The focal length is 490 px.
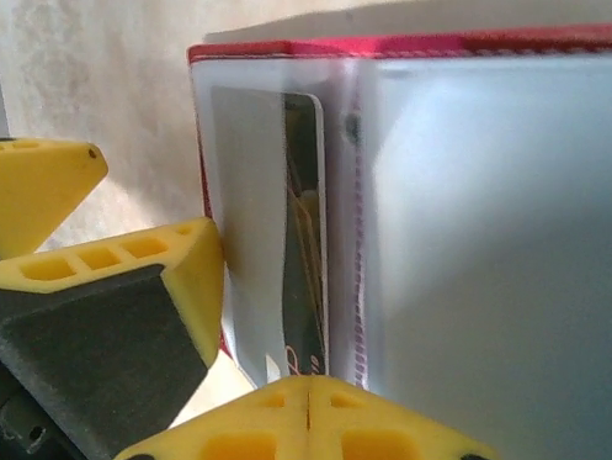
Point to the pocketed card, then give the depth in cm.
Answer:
(306, 239), 11.4 cm

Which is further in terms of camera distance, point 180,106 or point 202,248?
point 180,106

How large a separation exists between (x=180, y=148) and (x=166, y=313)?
81 mm

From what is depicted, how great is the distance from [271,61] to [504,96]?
0.180 feet

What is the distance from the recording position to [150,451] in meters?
0.065

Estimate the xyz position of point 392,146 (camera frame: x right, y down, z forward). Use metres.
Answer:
(0.016, -0.016, 0.091)

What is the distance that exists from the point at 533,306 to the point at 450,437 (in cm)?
2.6

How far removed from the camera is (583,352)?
75 mm

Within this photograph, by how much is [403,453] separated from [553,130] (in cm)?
5.2

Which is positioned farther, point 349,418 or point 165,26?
point 165,26

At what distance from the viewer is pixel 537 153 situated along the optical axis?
72mm

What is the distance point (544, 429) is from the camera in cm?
8.2

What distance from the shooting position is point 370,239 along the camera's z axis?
0.101 m

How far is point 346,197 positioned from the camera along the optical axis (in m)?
0.102

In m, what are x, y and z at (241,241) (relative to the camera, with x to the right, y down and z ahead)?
(-0.018, 0.003, 0.139)

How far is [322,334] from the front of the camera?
119 mm

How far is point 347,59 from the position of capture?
93mm

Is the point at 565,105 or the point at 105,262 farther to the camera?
the point at 105,262
